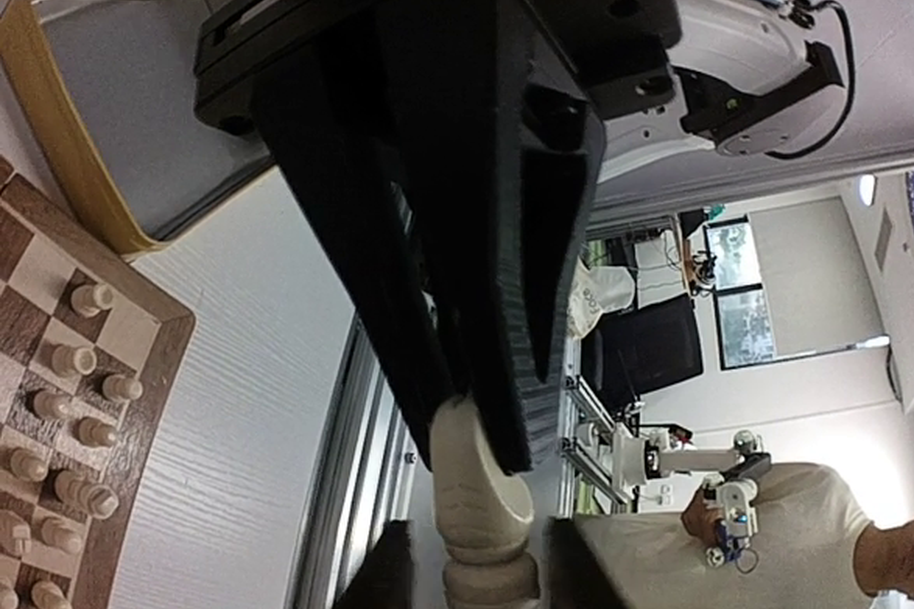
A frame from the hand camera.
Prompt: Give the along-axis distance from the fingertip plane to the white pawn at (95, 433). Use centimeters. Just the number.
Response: 9.1

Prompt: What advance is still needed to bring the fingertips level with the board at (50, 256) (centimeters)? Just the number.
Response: 13.2

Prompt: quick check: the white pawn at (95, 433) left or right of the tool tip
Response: left

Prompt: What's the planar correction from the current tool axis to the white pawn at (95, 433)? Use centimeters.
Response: left: 19.4, then down: 7.5

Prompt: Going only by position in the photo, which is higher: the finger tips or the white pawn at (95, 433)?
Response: the white pawn at (95, 433)

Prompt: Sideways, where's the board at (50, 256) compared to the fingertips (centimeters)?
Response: left: 22.4

